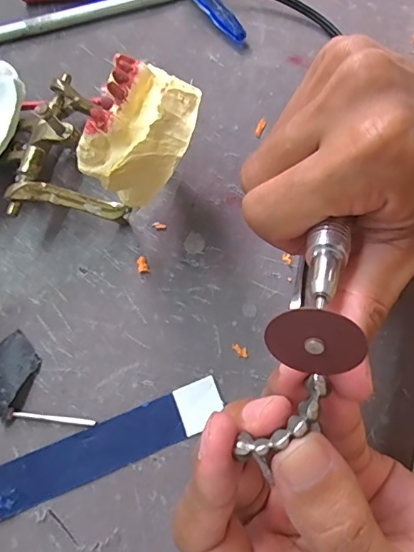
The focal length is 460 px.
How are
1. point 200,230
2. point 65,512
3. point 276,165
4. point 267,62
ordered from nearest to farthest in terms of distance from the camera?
point 276,165 → point 65,512 → point 200,230 → point 267,62

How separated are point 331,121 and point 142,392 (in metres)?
0.143

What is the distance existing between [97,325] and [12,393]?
0.045m

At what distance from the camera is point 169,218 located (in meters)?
0.239

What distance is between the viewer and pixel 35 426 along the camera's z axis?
0.217 m

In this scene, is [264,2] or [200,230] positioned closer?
[200,230]

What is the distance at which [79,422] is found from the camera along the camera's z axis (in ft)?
0.703

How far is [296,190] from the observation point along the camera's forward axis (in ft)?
0.459

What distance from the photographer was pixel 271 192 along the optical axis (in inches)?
5.77

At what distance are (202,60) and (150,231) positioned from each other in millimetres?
109

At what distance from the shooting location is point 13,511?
207 millimetres

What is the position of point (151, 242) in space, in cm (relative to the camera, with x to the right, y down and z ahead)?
(-2.7, -1.7, 23.6)

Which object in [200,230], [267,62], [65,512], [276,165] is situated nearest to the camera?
[276,165]

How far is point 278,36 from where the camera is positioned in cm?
26.5

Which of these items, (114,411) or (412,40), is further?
(412,40)

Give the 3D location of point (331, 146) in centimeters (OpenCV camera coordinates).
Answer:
(3.8, -4.0, 13.5)

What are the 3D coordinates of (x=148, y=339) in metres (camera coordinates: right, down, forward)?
(-0.026, 0.029, 0.223)

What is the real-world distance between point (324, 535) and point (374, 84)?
0.126 meters

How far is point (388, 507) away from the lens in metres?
0.168

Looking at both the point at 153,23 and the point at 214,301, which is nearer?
the point at 214,301

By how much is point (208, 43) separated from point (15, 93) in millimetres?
112

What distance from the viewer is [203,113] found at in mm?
253
